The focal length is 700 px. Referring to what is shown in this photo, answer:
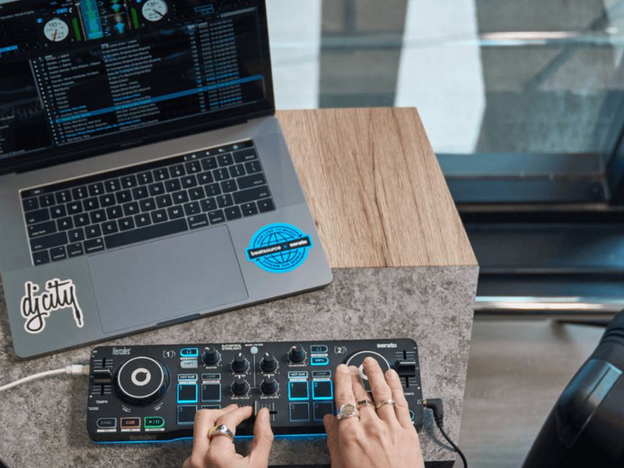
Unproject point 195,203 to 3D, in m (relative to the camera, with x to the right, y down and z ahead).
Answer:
(-0.16, -0.04, 0.97)

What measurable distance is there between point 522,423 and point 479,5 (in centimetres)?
103

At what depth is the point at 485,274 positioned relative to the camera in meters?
1.72

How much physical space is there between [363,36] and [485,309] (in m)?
0.76

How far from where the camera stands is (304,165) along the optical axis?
1.05 m

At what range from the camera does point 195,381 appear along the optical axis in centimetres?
84

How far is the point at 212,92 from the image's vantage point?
988mm

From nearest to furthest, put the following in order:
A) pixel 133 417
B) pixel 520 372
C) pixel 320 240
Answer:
pixel 133 417 < pixel 320 240 < pixel 520 372

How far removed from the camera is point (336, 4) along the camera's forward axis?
1820mm

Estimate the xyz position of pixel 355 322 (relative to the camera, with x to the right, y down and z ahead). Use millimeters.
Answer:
(56, 115, 915)

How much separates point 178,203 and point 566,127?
3.94ft

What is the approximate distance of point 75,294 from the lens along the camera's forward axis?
0.90 m

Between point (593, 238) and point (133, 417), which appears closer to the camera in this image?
point (133, 417)

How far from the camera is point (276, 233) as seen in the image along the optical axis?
954mm

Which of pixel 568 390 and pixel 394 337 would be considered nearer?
pixel 394 337

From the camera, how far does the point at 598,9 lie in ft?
5.53

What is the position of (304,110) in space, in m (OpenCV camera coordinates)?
(-0.01, -0.20, 1.12)

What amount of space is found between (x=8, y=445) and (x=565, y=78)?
4.97 feet

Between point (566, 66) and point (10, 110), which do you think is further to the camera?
point (566, 66)

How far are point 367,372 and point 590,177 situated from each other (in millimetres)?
1169

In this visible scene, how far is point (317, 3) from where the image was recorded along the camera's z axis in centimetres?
180

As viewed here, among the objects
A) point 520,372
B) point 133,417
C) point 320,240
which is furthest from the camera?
point 520,372

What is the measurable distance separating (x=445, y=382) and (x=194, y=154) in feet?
1.53
